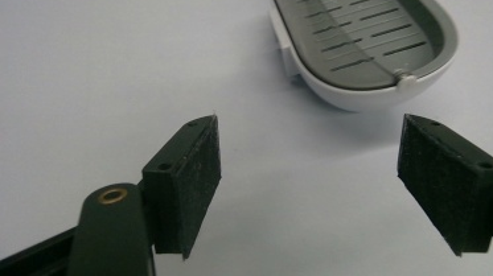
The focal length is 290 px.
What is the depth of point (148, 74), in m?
0.175
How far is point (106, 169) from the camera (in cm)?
13.7
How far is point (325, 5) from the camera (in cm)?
19.3
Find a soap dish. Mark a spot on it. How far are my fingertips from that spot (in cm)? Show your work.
Where the fingertips would meet: at (306, 134), depth ≈ 11.2 cm
Soap dish: at (364, 29), depth ≈ 17.5 cm
Forward = object depth - fingertip depth = 17.5 - 11.2 = 6.3 cm
Right of the fingertips ≈ 4.2 cm
Down from the fingertips ≈ -6.0 cm
Distance = √(forward² + right² + down²) = √(6.3² + 4.2² + (-6.0)²) = 9.7 cm
